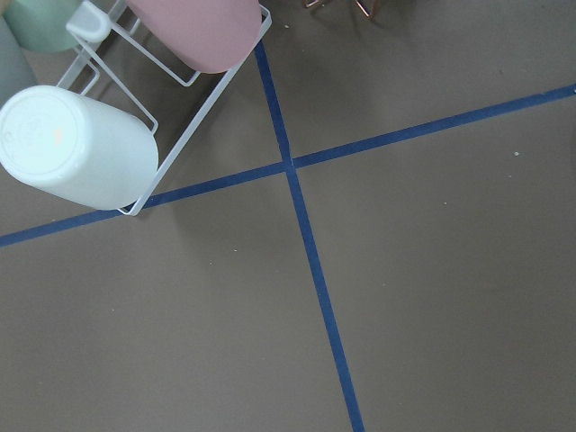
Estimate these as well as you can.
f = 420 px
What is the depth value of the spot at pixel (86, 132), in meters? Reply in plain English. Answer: The range from the camera to the spot at pixel (86, 132) is 0.233m.
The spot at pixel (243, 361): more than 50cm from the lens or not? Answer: No.
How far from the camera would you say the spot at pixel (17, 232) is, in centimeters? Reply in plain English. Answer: In camera coordinates, the spot at pixel (17, 232) has a depth of 40.2cm.
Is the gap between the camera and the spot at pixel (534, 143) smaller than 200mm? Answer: No.
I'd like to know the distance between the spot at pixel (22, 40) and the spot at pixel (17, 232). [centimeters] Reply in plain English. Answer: The distance from the spot at pixel (22, 40) to the spot at pixel (17, 232) is 18.7cm.
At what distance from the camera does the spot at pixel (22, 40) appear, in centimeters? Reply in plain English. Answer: From where the picture was taken, the spot at pixel (22, 40) is about 30.4cm away.
